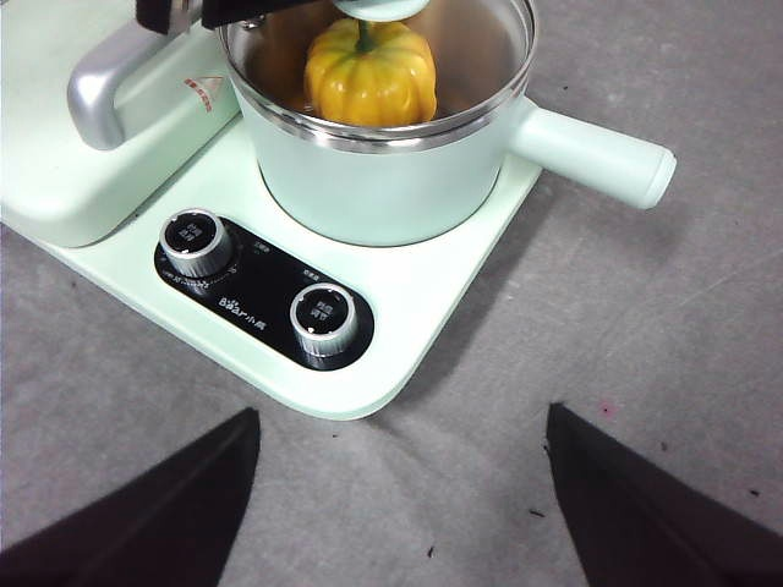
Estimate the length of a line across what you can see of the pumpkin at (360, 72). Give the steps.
True size ≈ 7.8 cm
Edge pixels: (304, 69), (436, 76)
Size in the image = √((436 − 304)² + (76 − 69)²) = 132 px
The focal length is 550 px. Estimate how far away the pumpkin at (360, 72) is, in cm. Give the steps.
Depth = focal length × true size / size in the image = 550 × 7.8 / 132 = 32.5 cm
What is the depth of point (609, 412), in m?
0.335
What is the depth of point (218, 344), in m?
0.288
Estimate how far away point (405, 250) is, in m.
0.320
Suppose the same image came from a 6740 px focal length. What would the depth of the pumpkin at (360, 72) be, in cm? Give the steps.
Depth = focal length × true size / size in the image = 6740 × 7.8 / 132 = 398.3 cm
